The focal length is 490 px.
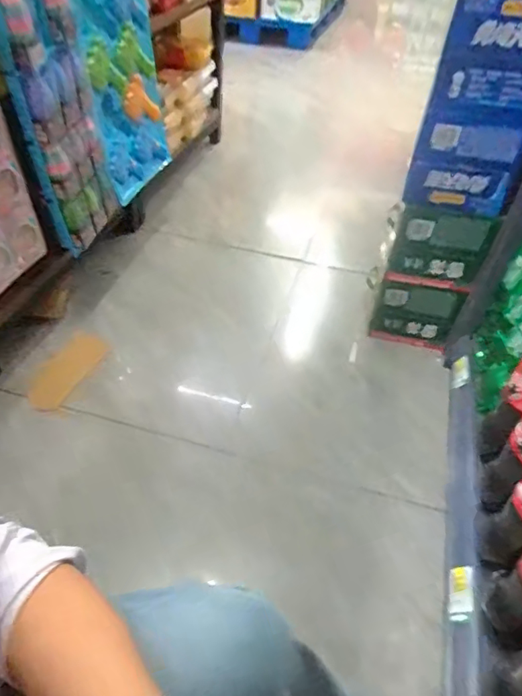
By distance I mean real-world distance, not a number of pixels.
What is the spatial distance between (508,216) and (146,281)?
1.00 meters

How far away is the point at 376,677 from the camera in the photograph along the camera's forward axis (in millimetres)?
799

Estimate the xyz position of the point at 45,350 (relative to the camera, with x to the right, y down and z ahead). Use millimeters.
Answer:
(-567, 25, 1274)

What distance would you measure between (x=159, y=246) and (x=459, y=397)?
1.05m

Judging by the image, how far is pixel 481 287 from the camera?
1244mm

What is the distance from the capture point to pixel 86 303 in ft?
4.78

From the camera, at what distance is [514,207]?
1125 millimetres

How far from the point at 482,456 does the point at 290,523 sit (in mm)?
417

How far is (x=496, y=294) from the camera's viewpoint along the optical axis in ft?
3.91

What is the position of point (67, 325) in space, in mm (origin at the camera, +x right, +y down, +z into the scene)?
(-550, -41, 1390)

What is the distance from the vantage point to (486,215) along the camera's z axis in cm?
115.5

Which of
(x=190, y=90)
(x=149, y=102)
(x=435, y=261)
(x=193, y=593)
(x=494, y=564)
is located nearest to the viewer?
(x=193, y=593)

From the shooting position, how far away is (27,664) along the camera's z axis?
0.753ft

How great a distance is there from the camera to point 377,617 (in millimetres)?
892

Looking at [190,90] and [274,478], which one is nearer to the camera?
[274,478]

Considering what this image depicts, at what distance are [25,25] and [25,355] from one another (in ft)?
2.23

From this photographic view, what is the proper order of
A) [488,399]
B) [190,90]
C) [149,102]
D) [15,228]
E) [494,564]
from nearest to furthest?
[494,564]
[488,399]
[15,228]
[149,102]
[190,90]

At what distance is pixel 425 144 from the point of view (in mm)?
1109

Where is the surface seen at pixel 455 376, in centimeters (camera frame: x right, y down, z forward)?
(44.3, 8.7, 117.6)

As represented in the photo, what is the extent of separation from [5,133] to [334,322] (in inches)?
36.44

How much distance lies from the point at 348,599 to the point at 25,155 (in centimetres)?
115.1

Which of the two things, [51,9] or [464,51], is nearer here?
[464,51]

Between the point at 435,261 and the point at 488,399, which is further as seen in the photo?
the point at 435,261
